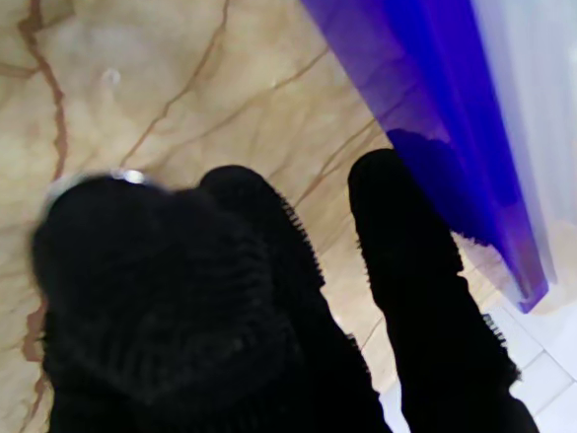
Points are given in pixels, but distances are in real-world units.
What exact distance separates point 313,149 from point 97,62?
0.214ft

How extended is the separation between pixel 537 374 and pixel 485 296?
0.240 ft

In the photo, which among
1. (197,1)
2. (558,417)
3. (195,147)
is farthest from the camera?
(558,417)

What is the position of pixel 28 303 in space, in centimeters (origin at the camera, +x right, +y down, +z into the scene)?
(-6.5, 2.3, 14.8)

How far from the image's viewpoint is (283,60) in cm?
13.6

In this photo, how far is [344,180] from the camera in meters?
0.178

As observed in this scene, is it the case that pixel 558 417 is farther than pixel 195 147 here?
Yes

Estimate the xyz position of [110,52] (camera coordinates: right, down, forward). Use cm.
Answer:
(-3.4, -3.2, 11.6)

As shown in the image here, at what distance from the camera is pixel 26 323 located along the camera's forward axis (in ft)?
0.497

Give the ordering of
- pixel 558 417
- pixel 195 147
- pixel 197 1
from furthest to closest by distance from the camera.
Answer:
pixel 558 417 > pixel 195 147 > pixel 197 1

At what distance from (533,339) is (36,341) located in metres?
0.304

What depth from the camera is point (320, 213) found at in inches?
7.26

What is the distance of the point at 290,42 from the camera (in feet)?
0.439

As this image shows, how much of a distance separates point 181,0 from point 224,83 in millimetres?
22

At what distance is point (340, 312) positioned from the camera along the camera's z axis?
9.26 inches

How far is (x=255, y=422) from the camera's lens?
0.064 metres

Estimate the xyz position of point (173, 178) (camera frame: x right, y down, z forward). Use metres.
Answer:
(-0.028, -0.009, 0.144)

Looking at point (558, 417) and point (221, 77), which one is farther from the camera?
point (558, 417)

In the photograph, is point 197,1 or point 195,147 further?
point 195,147

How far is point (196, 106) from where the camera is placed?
0.134 m

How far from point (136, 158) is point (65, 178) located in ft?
0.051

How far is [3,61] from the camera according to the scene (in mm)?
108

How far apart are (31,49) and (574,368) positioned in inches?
13.72
